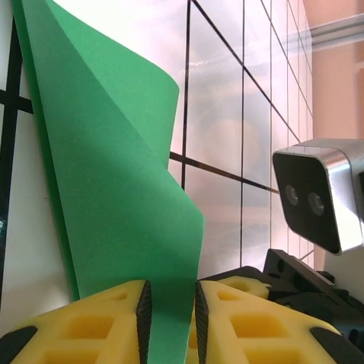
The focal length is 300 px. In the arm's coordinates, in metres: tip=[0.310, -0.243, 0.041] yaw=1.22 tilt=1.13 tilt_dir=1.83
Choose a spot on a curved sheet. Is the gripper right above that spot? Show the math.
Curved sheet: pixel (117, 190)
Where the gripper would land: (173, 294)
Offset right in the image ~ -0.019 m
Offset up in the image ~ 0.031 m
Image right, in the arm's axes = (cos(yaw), sin(yaw)) = (cos(1.22), sin(1.22)) = (0.344, 0.939)
Image up, in the arm's axes = (-sin(yaw), cos(yaw)) = (-0.939, 0.344)
Move = offset right * image right + offset up * image up = -0.019 * (0.344, 0.939) + 0.031 * (-0.939, 0.344) = (-0.036, -0.007) m
Goal = tip + move = (0.310, -0.243) + (-0.036, -0.007) = (0.274, -0.250) m
Distance to move = sqrt((-0.036)**2 + (-0.007)**2) = 0.037 m
Lined up (within 0.02 m)? 0.037 >= 0.02, so no
